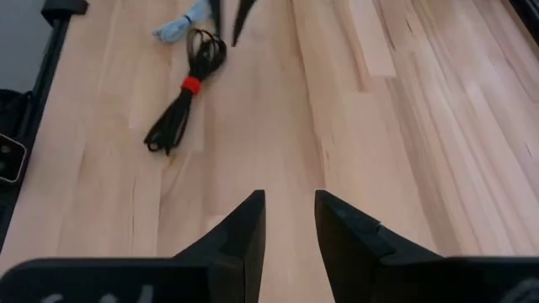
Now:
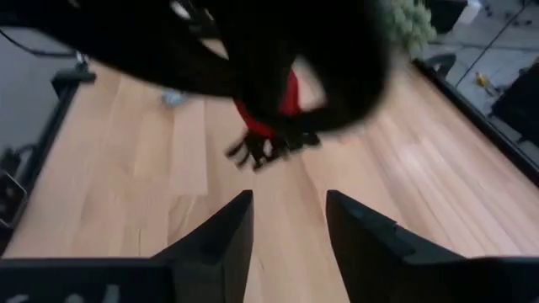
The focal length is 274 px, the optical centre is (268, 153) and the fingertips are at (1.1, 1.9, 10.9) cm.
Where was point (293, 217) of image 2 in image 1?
[291, 181]
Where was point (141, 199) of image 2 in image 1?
[135, 156]
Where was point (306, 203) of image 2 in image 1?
[307, 166]
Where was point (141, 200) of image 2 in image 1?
[136, 158]
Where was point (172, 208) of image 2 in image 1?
[165, 166]
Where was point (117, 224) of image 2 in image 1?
[112, 184]
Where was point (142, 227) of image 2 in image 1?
[136, 188]
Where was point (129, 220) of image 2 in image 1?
[123, 180]
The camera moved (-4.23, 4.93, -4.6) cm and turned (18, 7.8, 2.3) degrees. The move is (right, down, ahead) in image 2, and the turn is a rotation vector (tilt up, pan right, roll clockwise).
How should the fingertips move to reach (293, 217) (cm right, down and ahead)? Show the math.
Match in image 1: (291, 181)
Lens distortion: small
Corrected for the turn = (291, 181) rotated by (-18, -7.8, -2.3) degrees = (257, 274)
Disparity in y = 274 - 217 = 57 px
Pixels from centre = 274 - 153 = 121 px
Depth = (focal length * move down - pixels from centre * move ahead) / disparity = (274 * 4.93 - 121 * (-4.6)) / 57 = (1350.82 - (-556.6)) / 57 = 1907.42 / 57 = 33.5 cm
Right of the camera = (x - centre x) * depth / focal length = (293 - 268) * 33.5 / 274 = 3.1 cm
Down from the camera = (y - centre y) * depth / focal length = (217 - 153) * 33.5 / 274 = 7.8 cm
Offset = (right, down, depth) - fingertips = (3.1, 7.8, 33.5) - (1.1, 1.9, 10.9) = (2.0, 5.9, 22.6) cm
If I closed now, would that point be between the fingertips? no
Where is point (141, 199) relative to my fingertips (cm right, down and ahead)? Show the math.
Match in image 1: (135, 156)
Lens distortion: small
Corrected for the turn = (135, 156) rotated by (-18, -7.8, -2.3) degrees = (77, 257)
Disparity in x = 77 - 141 = -64 px
Pixels from centre = 77 - 268 = -191 px
Depth = (focal length * move right - pixels from centre * move ahead) / disparity = (274 * (-4.23) - (-191) * (-4.6)) / (-64) = (-1159.02 - 878.6) / (-64) = -2037.62 / (-64) = 31.8 cm
Right of the camera = (x - centre x) * depth / focal length = (141 - 268) * 31.8 / 274 = -14.7 cm
Down from the camera = (y - centre y) * depth / focal length = (199 - 153) * 31.8 / 274 = 5.3 cm
Offset = (right, down, depth) - fingertips = (-14.7, 5.3, 31.8) - (1.1, 1.9, 10.9) = (-15.8, 3.4, 20.9) cm
If I closed now, would that point be between the fingertips? no
